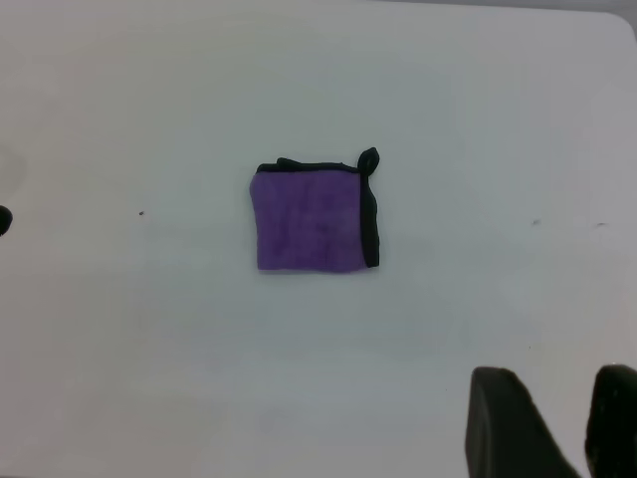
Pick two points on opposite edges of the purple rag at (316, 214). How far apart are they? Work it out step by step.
Physical size ≈ 11.4 cm
Edges: (256, 221), (375, 208)
Apparent size = sqrt((375 - 256)^2 + (221 - 208)^2) = 120 px
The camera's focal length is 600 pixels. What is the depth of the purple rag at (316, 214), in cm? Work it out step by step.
Depth = focal length * physical size / apparent size = 600 * 11.4 / 120 = 57.0 cm
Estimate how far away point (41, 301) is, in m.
0.531
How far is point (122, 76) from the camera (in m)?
0.672
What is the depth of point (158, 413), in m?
0.480
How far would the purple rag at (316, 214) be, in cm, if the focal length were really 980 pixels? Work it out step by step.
Depth = focal length * physical size / apparent size = 980 * 11.4 / 120 = 93.1 cm
